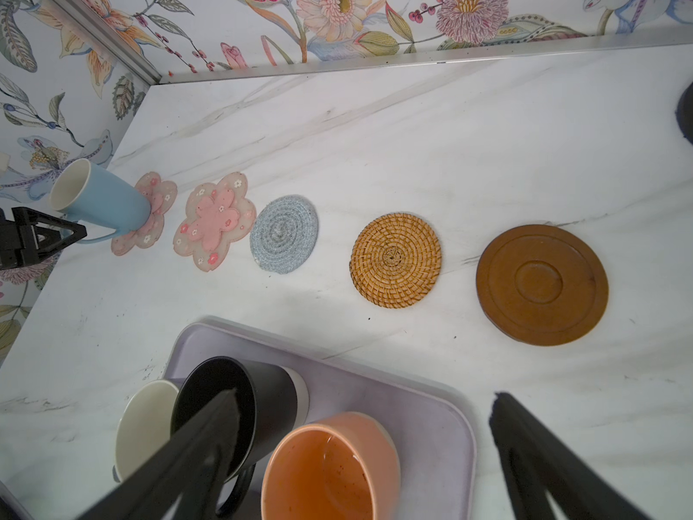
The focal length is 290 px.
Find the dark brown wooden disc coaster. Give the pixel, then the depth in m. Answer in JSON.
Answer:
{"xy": [542, 285], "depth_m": 0.266}

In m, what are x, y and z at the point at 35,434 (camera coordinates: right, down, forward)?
(-0.463, 0.244, 0.474)

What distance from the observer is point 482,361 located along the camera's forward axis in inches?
10.78

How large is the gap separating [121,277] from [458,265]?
21.22 inches

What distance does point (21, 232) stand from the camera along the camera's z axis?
0.366m

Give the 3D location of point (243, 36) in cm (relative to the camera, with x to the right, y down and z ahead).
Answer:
(-18.6, -37.9, 52.7)

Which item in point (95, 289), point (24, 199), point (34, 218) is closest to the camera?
point (34, 218)

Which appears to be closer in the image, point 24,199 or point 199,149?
point 199,149

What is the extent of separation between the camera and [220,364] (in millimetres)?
269

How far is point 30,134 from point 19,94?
64 mm

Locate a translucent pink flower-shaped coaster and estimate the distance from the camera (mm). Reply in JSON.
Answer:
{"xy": [156, 210], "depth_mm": 533}

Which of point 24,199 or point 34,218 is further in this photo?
point 24,199

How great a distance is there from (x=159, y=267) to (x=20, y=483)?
0.331 m

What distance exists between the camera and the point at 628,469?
0.707 ft

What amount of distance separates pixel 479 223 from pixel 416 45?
30.1 cm

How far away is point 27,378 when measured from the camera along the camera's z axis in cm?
52.4

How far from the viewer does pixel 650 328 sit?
0.232 metres

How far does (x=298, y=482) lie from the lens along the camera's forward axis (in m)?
0.253

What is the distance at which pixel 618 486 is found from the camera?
215mm
